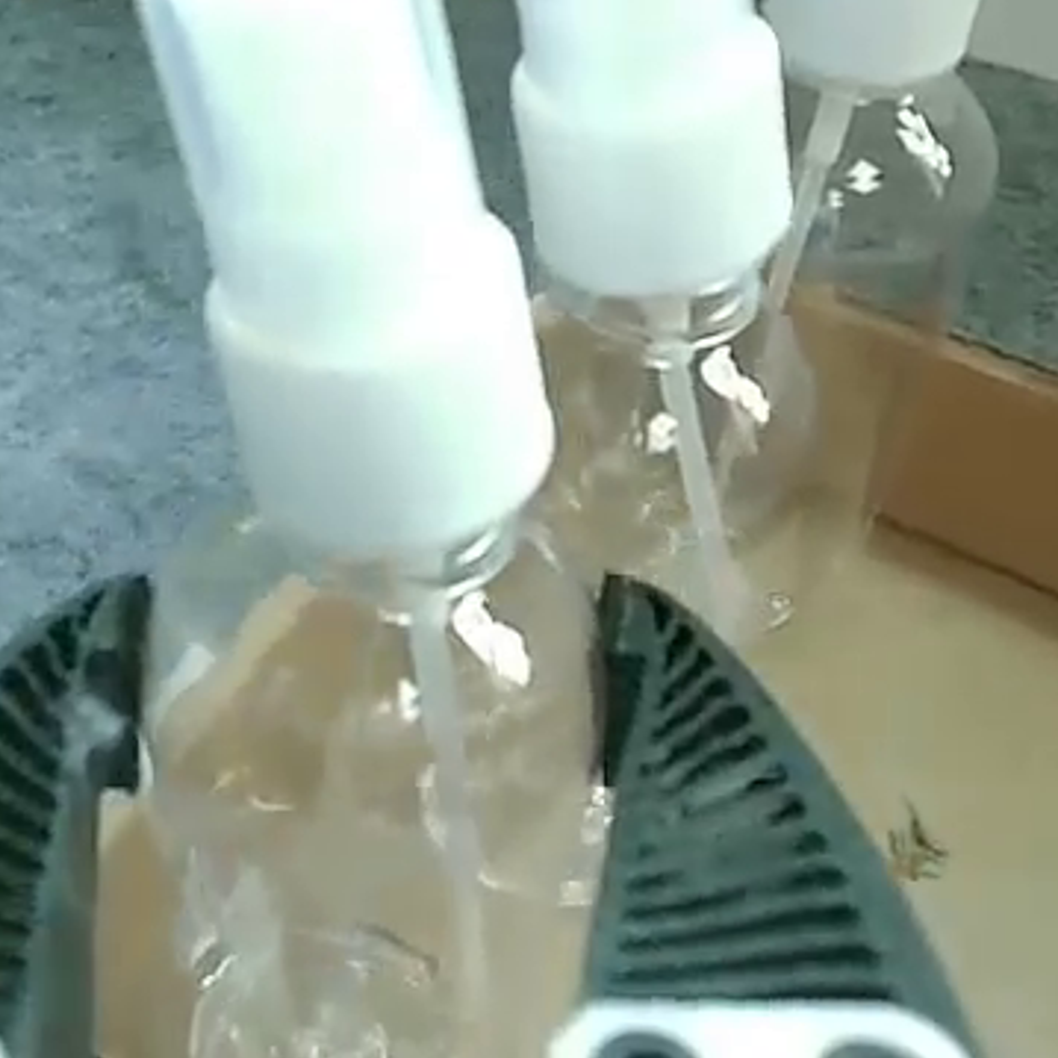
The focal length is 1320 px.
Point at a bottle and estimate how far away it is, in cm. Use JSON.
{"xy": [646, 83], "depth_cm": 10.5}
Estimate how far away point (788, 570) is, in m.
0.21
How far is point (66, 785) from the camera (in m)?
0.09
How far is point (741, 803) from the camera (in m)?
0.09
